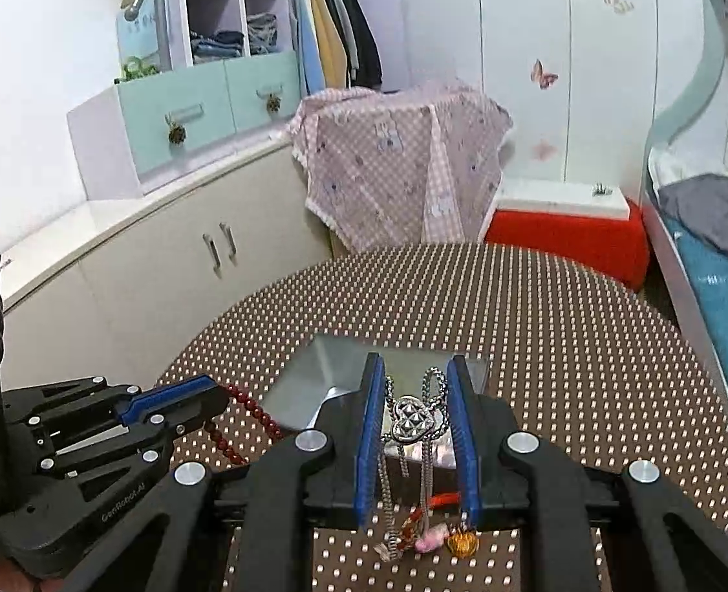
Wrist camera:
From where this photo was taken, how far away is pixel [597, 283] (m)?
Looks like 0.419 metres.
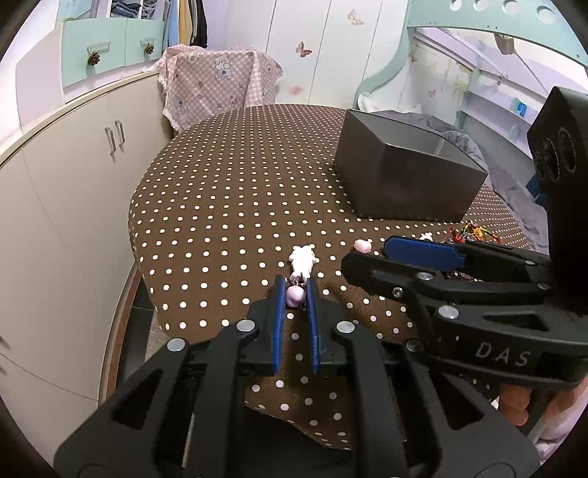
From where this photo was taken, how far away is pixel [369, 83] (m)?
Looks like 1.500 metres.
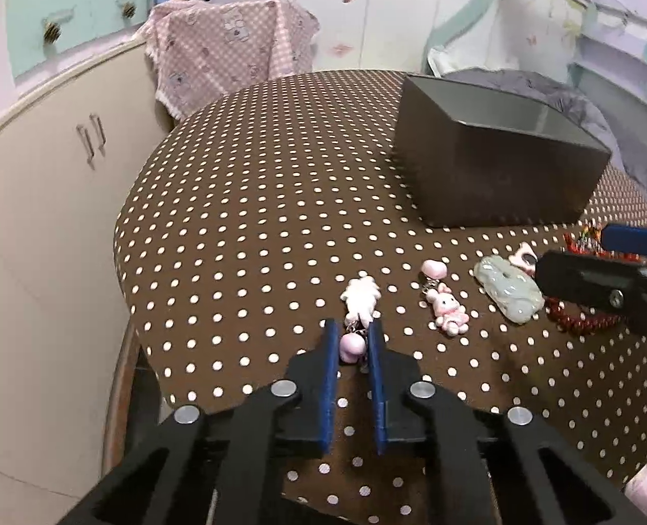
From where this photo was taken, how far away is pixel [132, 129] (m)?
Looks like 0.784 metres.
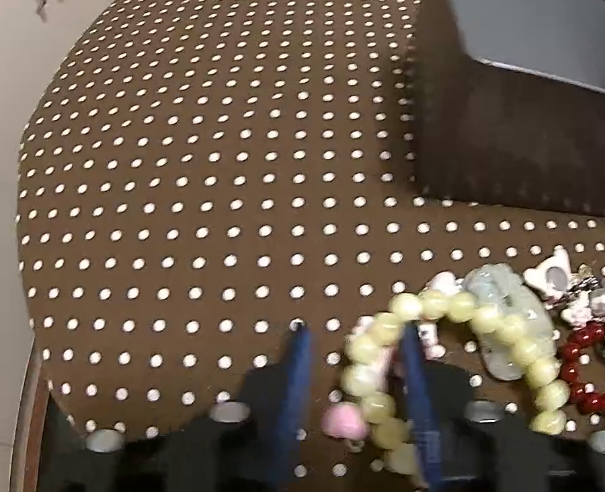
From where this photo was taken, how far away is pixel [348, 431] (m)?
Looks like 0.110 metres.
